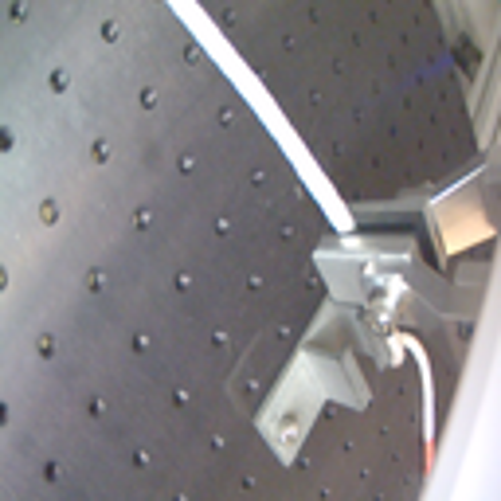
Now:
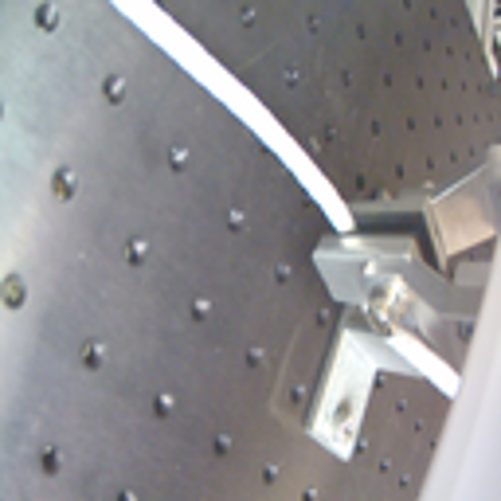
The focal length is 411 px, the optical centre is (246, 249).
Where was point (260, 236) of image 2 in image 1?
[240, 247]
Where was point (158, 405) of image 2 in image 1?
[136, 341]
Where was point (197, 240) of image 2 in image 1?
[189, 230]
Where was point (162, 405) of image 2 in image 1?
[139, 342]
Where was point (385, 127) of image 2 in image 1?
[367, 199]
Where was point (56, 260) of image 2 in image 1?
[84, 203]
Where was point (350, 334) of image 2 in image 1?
[305, 356]
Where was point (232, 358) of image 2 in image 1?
[201, 332]
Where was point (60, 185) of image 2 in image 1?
[96, 152]
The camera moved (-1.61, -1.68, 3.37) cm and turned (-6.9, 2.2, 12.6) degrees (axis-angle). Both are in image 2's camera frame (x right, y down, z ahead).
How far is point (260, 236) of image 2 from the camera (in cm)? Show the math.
Match in image 1: (240, 247)
Lens distortion: small
Without the rotation = (240, 247) rotated by (6.9, -2.2, -12.6) degrees = (218, 201)
Disparity in x = 218 - 260 = -42 px
Pixels from centre = 218 - 246 = -28 px
Depth = (focal length * move right - pixels from centre * move ahead) / disparity = (411 * (-1.61) - (-28) * 3.37) / (-42) = (-661.71 - (-94.36)) / (-42) = -567.35 / (-42) = 13.5 cm
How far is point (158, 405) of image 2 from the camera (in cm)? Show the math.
Match in image 1: (136, 341)
Lens distortion: too large to triangulate
Depth ≈ 11.7 cm
